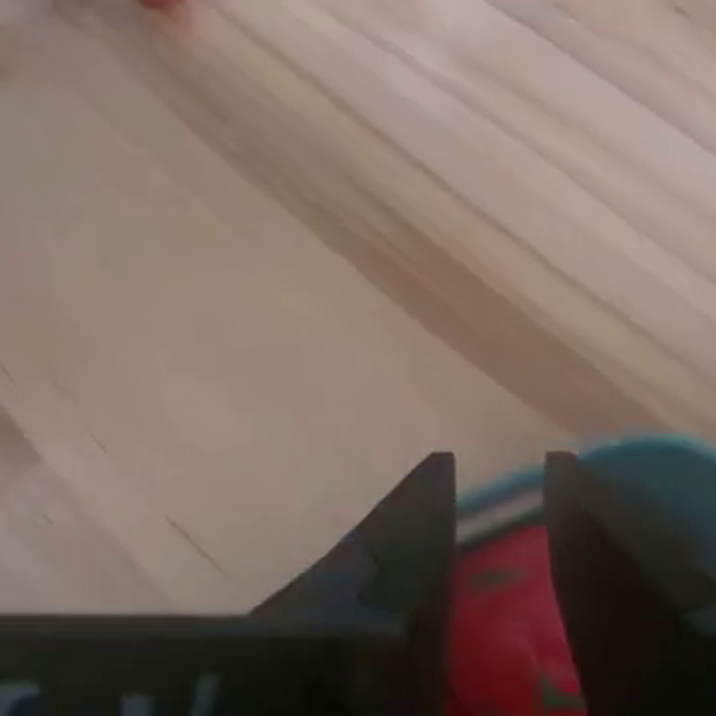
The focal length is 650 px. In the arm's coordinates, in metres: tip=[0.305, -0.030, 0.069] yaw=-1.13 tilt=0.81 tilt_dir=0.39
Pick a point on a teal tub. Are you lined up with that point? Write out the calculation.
Teal tub: at (679, 478)
Spot straight below the gripper: (482, 521)
Offset right in the picture: about 0.044 m
Offset up in the picture: about 0.008 m
Picture right, in the arm's axes = (cos(yaw), sin(yaw)) = (cos(-1.13), sin(-1.13)) = (0.427, -0.904)
Picture up, in the arm's axes = (-sin(yaw), cos(yaw)) = (0.904, 0.427)
Move = offset right * picture right + offset up * picture up = 0.044 * (0.427, -0.904) + 0.008 * (0.904, 0.427) = (0.026, -0.036) m
New position = tip + move = (0.305, -0.030) + (0.026, -0.036) = (0.331, -0.066) m
Distance to move = sqrt(0.026^2 + (-0.036)^2) = 0.044 m
Lined up (within 0.02 m)? 0.044 >= 0.02, so no
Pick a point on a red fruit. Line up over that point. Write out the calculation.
Red fruit: at (500, 617)
Spot straight below the gripper: (482, 521)
Offset right in the picture: about 0.004 m
Offset up in the picture: about -0.020 m
Picture right, in the arm's axes = (cos(yaw), sin(yaw)) = (cos(-1.13), sin(-1.13)) = (0.427, -0.904)
Picture up, in the arm's axes = (-sin(yaw), cos(yaw)) = (0.904, 0.427)
Move = offset right * picture right + offset up * picture up = 0.004 * (0.427, -0.904) + (-0.020) * (0.904, 0.427) = (-0.016, -0.012) m
New position = tip + move = (0.305, -0.030) + (-0.016, -0.012) = (0.289, -0.042) m
Distance to move = sqrt((-0.016)^2 + (-0.012)^2) = 0.02000 m
Lined up before moving (within 0.02 m)? 0.02000 >= 0.02, so no
